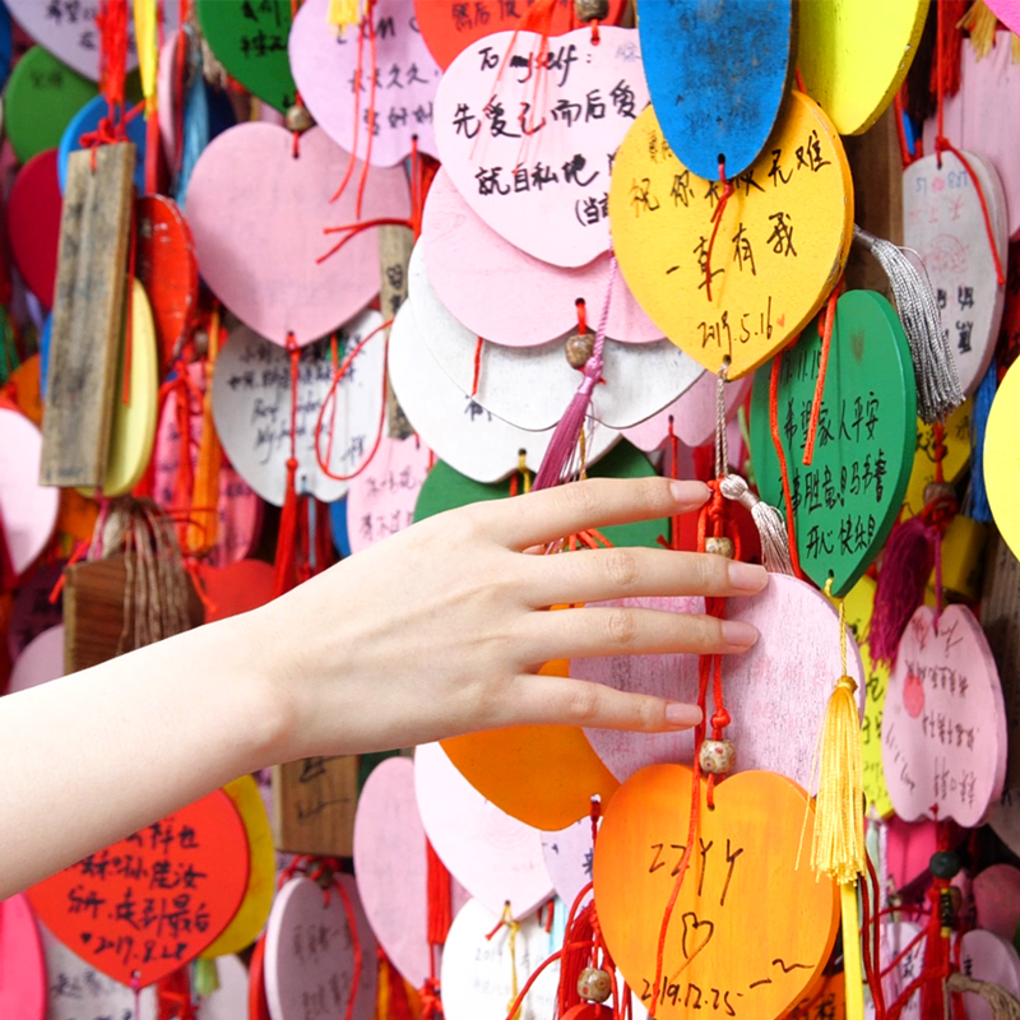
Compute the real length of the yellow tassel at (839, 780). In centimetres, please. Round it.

10 centimeters.

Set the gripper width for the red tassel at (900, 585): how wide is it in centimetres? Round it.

2 centimeters.

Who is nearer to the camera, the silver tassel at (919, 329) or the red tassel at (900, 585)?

The silver tassel.

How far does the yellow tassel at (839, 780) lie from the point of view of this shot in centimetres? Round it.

60 centimeters.

